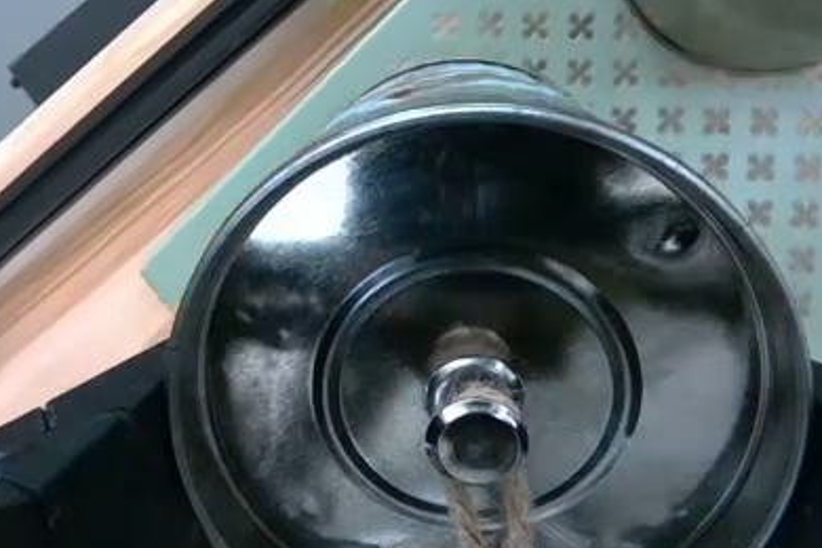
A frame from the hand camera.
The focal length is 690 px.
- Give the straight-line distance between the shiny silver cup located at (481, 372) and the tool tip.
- 3.2 centimeters
